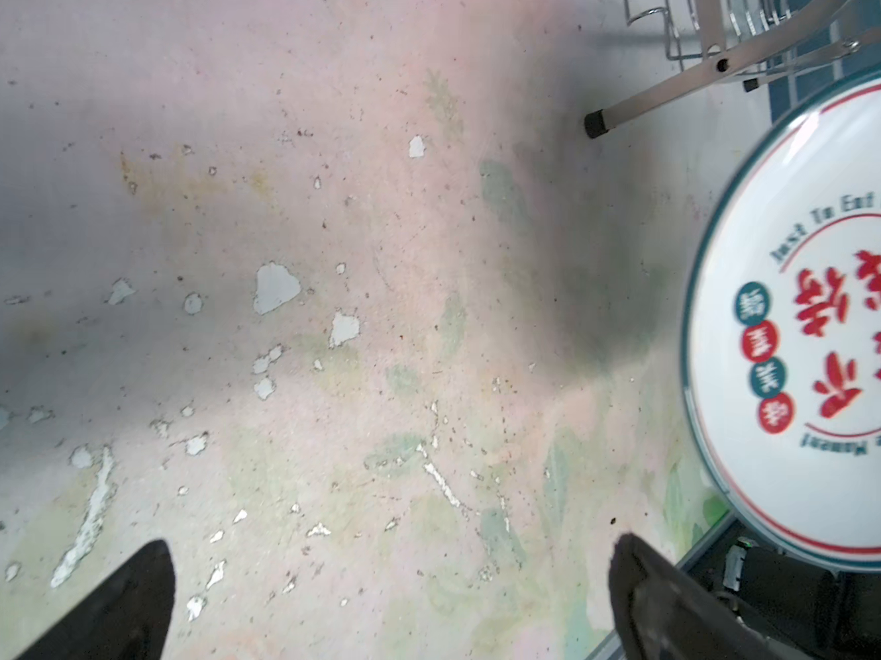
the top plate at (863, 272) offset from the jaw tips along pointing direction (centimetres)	10.9
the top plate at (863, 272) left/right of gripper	right
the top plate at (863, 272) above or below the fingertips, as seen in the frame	above
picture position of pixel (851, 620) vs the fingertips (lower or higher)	lower
